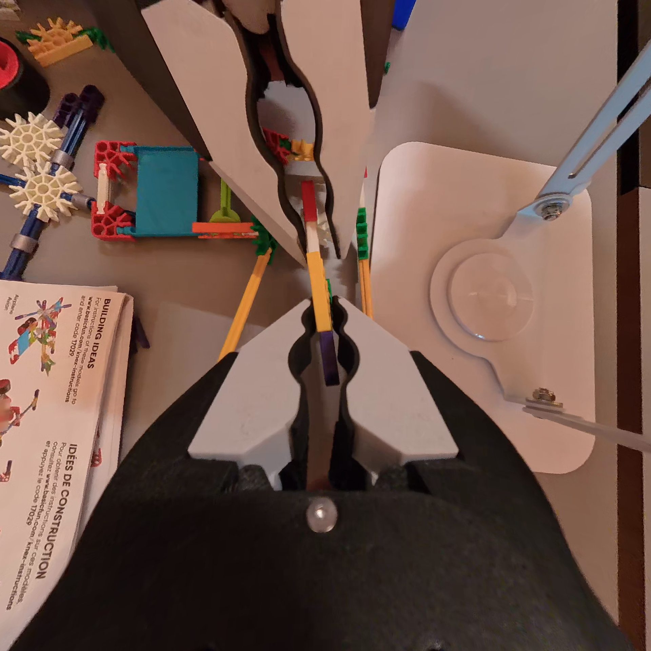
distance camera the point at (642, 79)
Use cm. 11.2cm
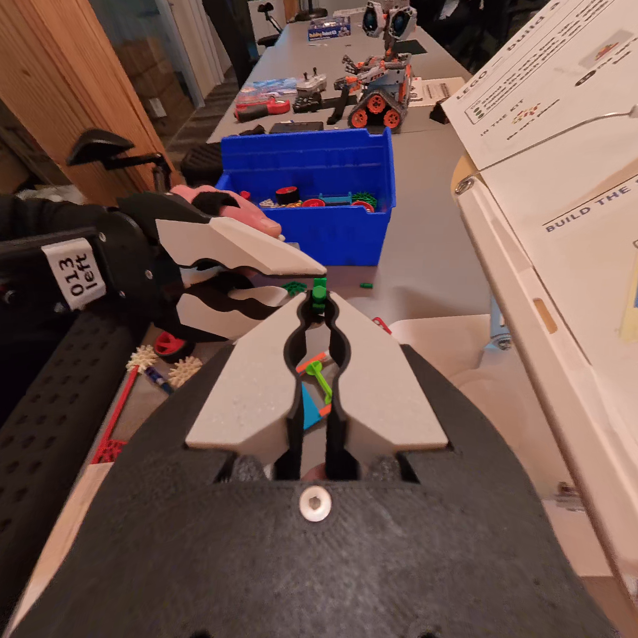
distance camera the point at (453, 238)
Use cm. 40.4cm
